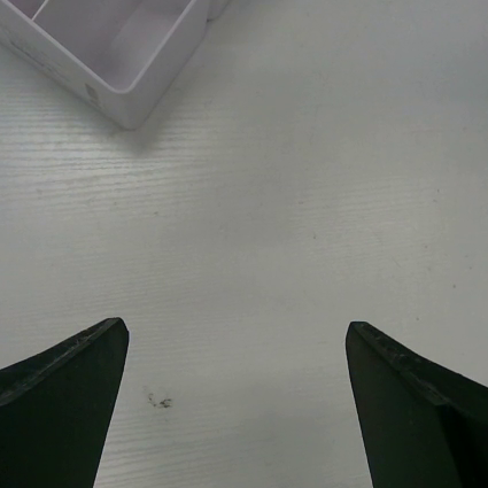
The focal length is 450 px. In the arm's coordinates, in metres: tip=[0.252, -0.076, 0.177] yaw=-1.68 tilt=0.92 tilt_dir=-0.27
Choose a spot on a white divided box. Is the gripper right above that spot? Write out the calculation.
White divided box: pixel (115, 49)
Where the gripper would land: (197, 307)
Gap right in the picture: about -0.056 m
Gap up in the picture: about 0.171 m
Picture right, in the arm's axes = (cos(yaw), sin(yaw)) = (cos(-1.68), sin(-1.68)) = (-0.109, -0.994)
Picture up, in the arm's axes = (-sin(yaw), cos(yaw)) = (0.994, -0.109)
Move = gap right * picture right + gap up * picture up = -0.056 * (-0.109, -0.994) + 0.171 * (0.994, -0.109) = (0.176, 0.037) m
Goal = tip + move = (0.252, -0.076) + (0.176, 0.037) = (0.428, -0.039) m
Distance to move = sqrt(0.176^2 + 0.037^2) = 0.180 m
Lined up (within 0.02 m)? 0.180 >= 0.02, so no
